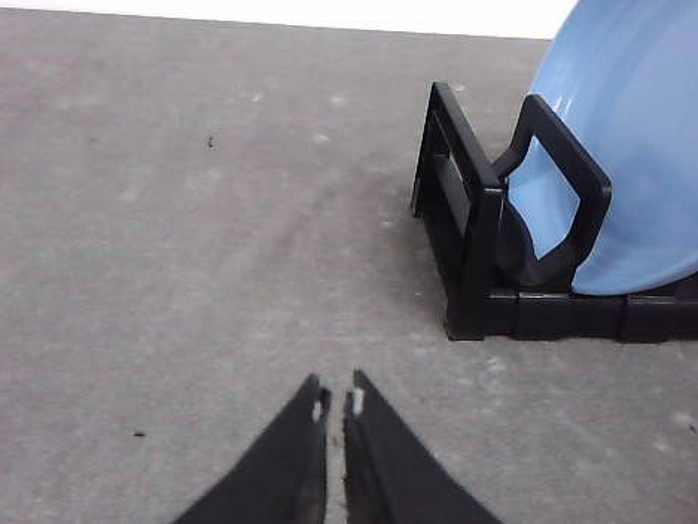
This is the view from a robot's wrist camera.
dist the spot at pixel (229, 310) to the spot at pixel (109, 389)?
a. 47 mm
b. 66 mm
c. 33 mm
d. 23 mm
Answer: b
What's the distance from my viewpoint to the spot at pixel (84, 490)?
a. 234 mm
b. 361 mm
c. 557 mm
d. 151 mm
Answer: a
Which is farther out, the spot at pixel (332, 221) or the spot at pixel (109, 389)?
a. the spot at pixel (109, 389)
b. the spot at pixel (332, 221)
Answer: b
Please report the distance between the lens and the spot at pixel (457, 48).
a. 676 mm
b. 1305 mm
Answer: a
